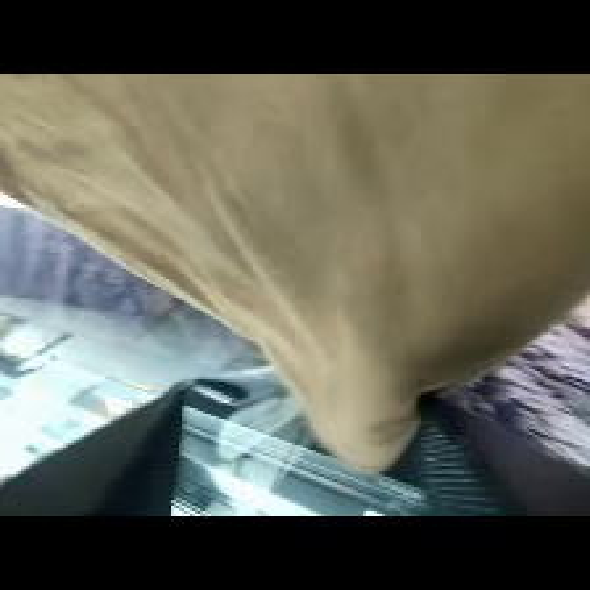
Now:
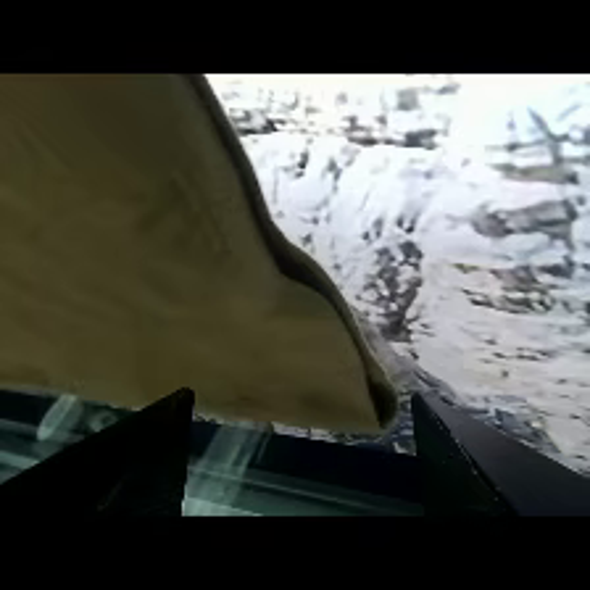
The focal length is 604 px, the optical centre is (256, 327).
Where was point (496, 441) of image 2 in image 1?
on the gripper
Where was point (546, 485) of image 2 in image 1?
on the gripper
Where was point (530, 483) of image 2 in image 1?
on the gripper
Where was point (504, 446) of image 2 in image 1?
on the gripper
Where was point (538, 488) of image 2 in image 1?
on the gripper
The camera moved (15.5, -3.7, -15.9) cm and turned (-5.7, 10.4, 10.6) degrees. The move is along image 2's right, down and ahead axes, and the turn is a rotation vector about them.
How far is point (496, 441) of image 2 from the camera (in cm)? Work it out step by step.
Match in image 1: it moves with the camera, so can't triangulate
Depth by eye ≈ 13.9 cm
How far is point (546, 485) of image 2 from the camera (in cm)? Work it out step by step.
Match in image 1: it moves with the camera, so can't triangulate
Depth by eye ≈ 11.6 cm
